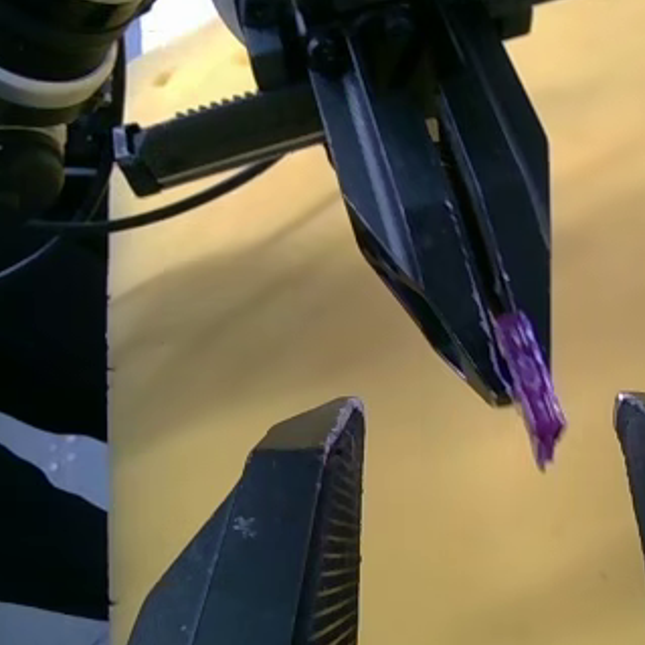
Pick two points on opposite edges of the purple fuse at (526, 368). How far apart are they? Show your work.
Real size ~ 2.0 cm
Endpoints: (509, 314), (553, 453)
Size in the image = sqrt((553 - 509)**2 + (453 - 314)**2) = 146 px
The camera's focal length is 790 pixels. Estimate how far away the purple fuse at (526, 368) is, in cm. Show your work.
Distance = focal length * real size / size in the image = 790 * 2.0 / 146 = 10.8 cm
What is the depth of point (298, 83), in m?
0.156
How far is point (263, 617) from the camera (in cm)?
6.1
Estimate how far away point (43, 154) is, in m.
0.281
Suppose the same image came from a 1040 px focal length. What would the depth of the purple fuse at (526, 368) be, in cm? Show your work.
Distance = focal length * real size / size in the image = 1040 * 2.0 / 146 = 14.2 cm
